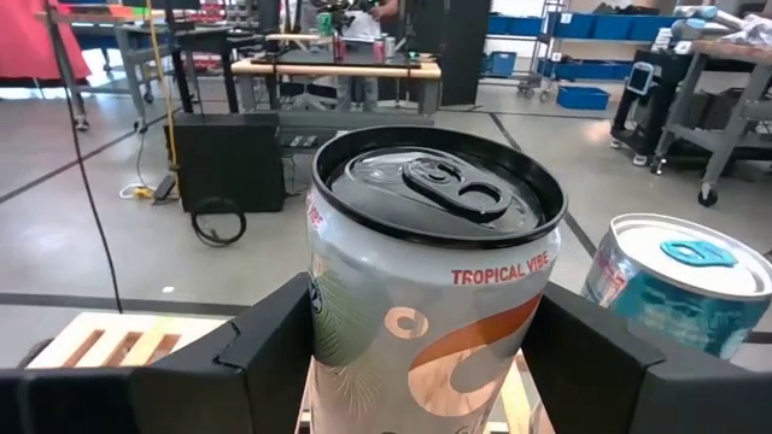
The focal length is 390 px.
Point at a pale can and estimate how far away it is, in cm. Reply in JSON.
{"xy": [430, 289], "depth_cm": 7.0}
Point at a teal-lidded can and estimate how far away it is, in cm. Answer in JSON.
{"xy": [676, 295], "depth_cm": 13.0}
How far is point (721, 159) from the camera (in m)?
2.652
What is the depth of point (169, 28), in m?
2.539
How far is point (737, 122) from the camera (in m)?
2.542
